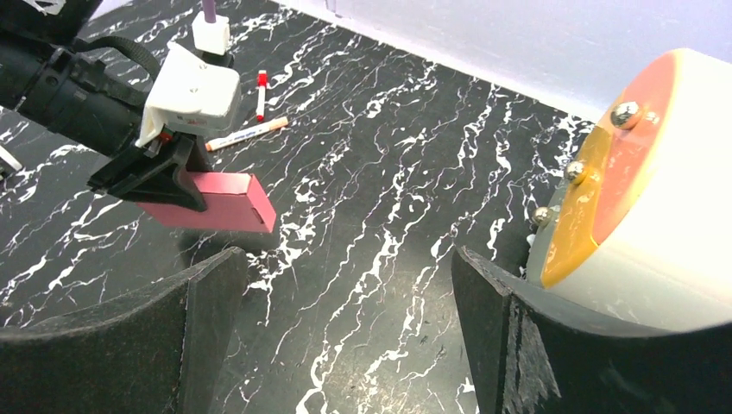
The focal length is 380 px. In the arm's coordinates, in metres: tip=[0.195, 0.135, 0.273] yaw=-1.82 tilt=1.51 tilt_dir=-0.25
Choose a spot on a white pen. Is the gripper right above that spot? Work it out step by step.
White pen: pixel (275, 124)
Where the gripper would land: (346, 389)
Error right in the picture ~ -0.112 m
Error up in the picture ~ 0.358 m
Picture right, in the arm's axes = (cos(yaw), sin(yaw)) = (cos(-1.82), sin(-1.82)) = (-0.247, -0.969)
Picture up, in the arm's axes = (-sin(yaw), cos(yaw)) = (0.969, -0.247)
Move = error right * picture right + error up * picture up = -0.112 * (-0.247, -0.969) + 0.358 * (0.969, -0.247) = (0.375, 0.020) m
Target = tip + move = (0.195, 0.135) + (0.375, 0.020) = (0.570, 0.155) m
Length of the move = sqrt(0.375**2 + 0.020**2) = 0.376 m
Lined up (within 0.02 m)? 0.376 >= 0.02, so no
